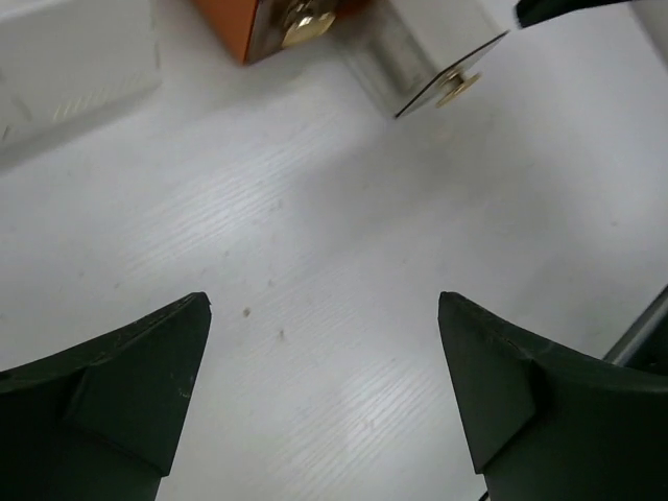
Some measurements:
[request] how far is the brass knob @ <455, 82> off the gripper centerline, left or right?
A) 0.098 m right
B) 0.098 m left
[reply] A) 0.098 m right
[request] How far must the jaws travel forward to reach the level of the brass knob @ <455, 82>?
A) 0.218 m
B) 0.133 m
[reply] A) 0.218 m
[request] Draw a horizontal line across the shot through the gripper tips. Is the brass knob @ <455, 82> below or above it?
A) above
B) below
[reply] A) above
